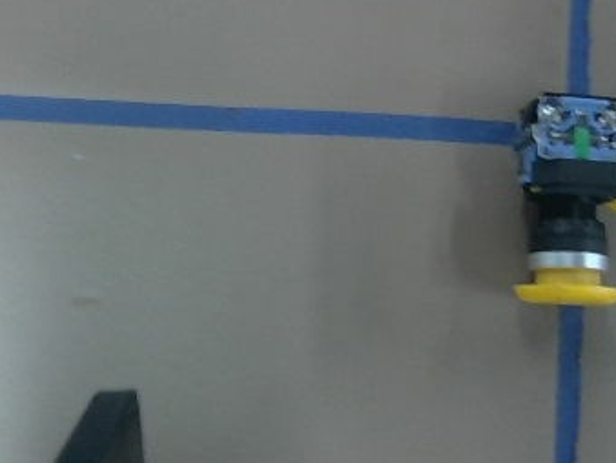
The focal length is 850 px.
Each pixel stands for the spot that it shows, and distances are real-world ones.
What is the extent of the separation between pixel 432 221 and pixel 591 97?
7.6 cm

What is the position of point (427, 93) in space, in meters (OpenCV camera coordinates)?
(0.048, -0.055, 0.338)

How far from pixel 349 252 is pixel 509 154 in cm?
7.6

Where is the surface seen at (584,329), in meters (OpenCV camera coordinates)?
(0.110, 0.039, 0.338)

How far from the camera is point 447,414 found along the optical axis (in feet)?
1.091

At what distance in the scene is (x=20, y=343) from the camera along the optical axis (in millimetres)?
324

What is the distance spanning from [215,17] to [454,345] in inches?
6.28

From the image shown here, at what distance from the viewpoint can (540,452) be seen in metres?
0.334

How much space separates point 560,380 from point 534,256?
0.056 metres

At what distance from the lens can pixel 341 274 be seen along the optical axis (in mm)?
333

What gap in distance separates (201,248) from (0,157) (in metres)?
0.083

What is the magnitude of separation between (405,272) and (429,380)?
0.140 ft

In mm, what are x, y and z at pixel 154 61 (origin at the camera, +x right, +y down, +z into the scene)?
(-60, -67, 333)

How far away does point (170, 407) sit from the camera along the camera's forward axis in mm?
326

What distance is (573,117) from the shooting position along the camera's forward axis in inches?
12.32

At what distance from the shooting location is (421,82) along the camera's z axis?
0.338m

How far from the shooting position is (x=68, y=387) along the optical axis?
325mm

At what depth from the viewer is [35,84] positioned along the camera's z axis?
1.081 feet
